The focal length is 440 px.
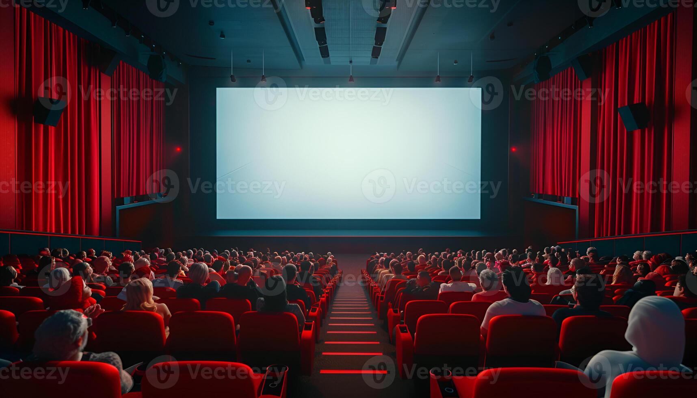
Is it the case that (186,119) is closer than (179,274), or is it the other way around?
(179,274)

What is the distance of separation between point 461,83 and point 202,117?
9162 millimetres

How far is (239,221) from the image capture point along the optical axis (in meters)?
15.6

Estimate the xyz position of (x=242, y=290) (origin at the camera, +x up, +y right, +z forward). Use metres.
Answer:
(-0.80, -0.93, 3.81)

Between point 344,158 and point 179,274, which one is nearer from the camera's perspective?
point 179,274

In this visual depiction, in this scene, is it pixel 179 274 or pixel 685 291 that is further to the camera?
pixel 179 274

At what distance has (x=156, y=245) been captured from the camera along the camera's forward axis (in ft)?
45.8

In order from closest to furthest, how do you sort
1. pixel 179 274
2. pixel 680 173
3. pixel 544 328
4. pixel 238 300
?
pixel 544 328 < pixel 238 300 < pixel 179 274 < pixel 680 173

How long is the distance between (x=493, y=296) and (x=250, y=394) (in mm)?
2418

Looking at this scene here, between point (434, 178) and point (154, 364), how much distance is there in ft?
46.8

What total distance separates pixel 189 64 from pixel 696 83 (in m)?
13.6

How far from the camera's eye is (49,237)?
7.77 meters

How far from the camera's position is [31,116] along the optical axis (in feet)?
27.0

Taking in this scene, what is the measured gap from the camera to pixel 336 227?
1565 cm

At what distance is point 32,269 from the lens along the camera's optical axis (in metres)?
5.03

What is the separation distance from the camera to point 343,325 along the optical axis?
496cm

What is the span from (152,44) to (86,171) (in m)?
3.99

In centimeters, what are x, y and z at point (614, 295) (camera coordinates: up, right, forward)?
(-91, 252, 413)

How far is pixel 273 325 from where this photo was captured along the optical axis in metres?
2.79

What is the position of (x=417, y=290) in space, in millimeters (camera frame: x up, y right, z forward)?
(-881, 663, 4172)

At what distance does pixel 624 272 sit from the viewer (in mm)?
4523

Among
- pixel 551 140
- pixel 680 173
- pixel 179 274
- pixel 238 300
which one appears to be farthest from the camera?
pixel 551 140

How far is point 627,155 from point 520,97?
607 cm
